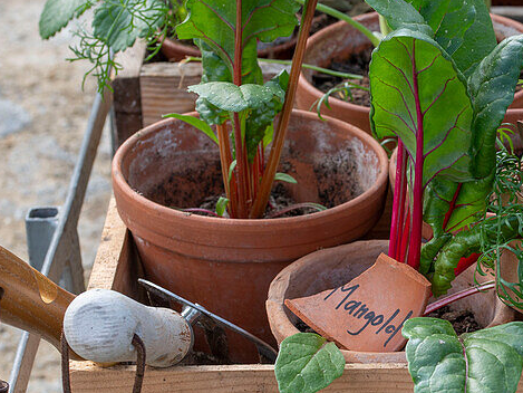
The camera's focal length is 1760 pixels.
Q: Is the terracotta pot at (240, 243) more than 300mm wide, edge to edge?
A: No
Q: What's the camera depth reading for the terracotta pot at (240, 243), in mm? A rough figure will do.
A: 963mm
